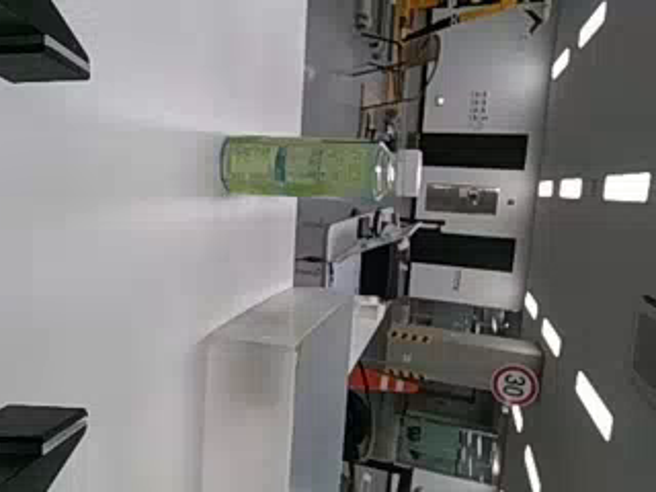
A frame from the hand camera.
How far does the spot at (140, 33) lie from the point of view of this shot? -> Estimated at 11.3 inches.
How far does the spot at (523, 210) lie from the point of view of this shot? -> Estimated at 311.3 inches.
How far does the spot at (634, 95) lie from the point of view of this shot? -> Estimated at 191.3 inches.
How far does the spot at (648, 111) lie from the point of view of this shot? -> Estimated at 177.5 inches.
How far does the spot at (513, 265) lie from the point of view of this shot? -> Estimated at 320.8 inches.
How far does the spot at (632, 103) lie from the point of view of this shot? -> Estimated at 191.9 inches.
